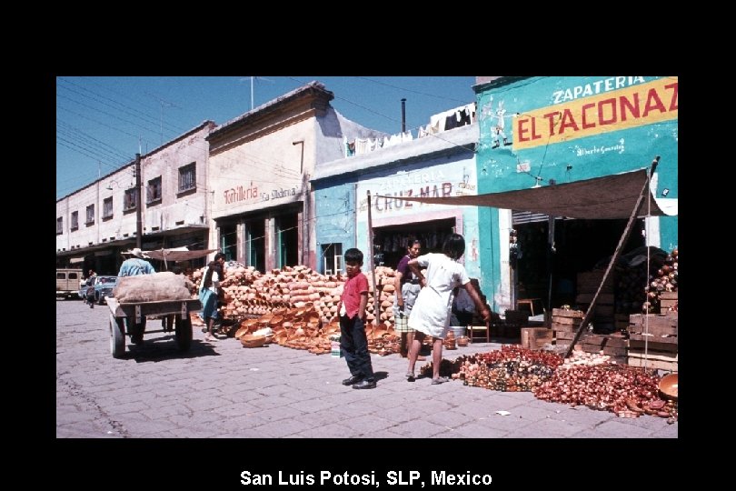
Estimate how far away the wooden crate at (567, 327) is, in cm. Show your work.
Edge pixels: (551, 326), (577, 328)
Physical size ≈ 35.7 cm
Size in pixels = sqrt((577 - 551)^2 + (328 - 326)^2) = 26 px
Focal length ≈ 470 px
Depth = focal length * physical size / size in pixels = 470 * 35.7 / 26 = 645.3 cm
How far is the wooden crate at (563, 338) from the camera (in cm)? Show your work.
Edge pixels: (554, 335), (574, 335)
Physical size ≈ 27.4 cm
Size in pixels = 574 - 554 = 20 px
Depth = focal length * physical size / size in pixels = 470 * 27.4 / 20 = 643.9 cm
